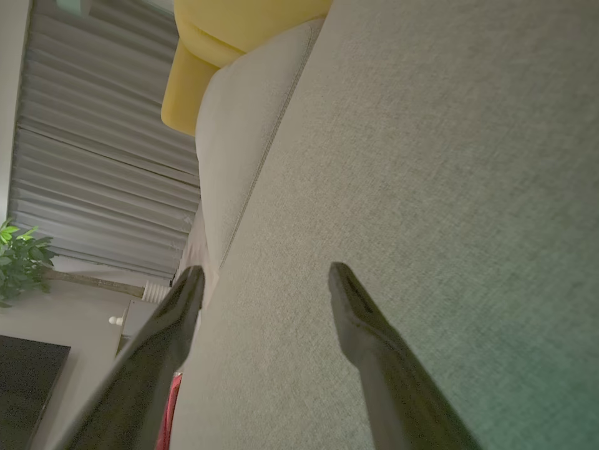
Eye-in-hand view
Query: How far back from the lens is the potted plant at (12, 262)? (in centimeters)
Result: Approximately 255.8 centimeters
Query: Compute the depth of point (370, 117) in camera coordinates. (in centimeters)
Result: Approximately 21.0 centimeters
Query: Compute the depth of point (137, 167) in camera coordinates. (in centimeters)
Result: Approximately 345.0 centimeters
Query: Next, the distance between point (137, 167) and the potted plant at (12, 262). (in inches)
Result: Approximately 62.4 inches
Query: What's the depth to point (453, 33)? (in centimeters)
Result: Approximately 17.2 centimeters
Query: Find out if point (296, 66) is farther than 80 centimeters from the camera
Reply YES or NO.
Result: NO
